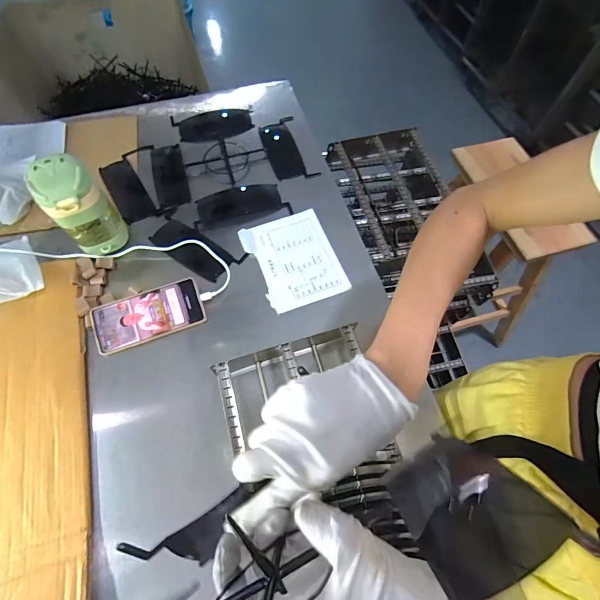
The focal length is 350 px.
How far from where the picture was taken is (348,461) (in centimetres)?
24.9

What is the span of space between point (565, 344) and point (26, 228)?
195.6 cm

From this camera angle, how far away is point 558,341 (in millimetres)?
1577

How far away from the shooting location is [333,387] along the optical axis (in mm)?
262

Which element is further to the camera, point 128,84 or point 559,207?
point 128,84

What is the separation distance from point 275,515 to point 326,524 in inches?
2.61

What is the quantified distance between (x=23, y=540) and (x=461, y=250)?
0.591 metres

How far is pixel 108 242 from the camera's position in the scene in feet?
1.906

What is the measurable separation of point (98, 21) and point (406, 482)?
2223 millimetres

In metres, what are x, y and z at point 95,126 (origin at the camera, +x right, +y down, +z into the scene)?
(-0.433, -0.367, 0.738)

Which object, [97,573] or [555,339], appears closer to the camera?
[97,573]

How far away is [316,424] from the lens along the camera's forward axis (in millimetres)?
246

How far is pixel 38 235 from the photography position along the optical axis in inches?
24.20

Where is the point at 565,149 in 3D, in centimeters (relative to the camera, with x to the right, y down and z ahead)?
(21.5, -12.3, 28.4)

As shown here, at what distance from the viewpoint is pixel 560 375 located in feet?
1.197

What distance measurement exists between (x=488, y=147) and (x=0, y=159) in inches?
44.51

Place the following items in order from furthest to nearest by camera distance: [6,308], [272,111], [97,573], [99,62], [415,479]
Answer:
1. [99,62]
2. [272,111]
3. [6,308]
4. [97,573]
5. [415,479]

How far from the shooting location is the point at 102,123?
74.4 cm

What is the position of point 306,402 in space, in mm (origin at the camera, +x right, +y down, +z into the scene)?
(5, 75, 254)

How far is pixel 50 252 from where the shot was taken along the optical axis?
0.607m

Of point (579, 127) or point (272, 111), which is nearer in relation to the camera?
point (272, 111)

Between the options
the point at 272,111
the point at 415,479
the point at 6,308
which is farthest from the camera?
the point at 272,111

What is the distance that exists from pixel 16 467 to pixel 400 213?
0.761m
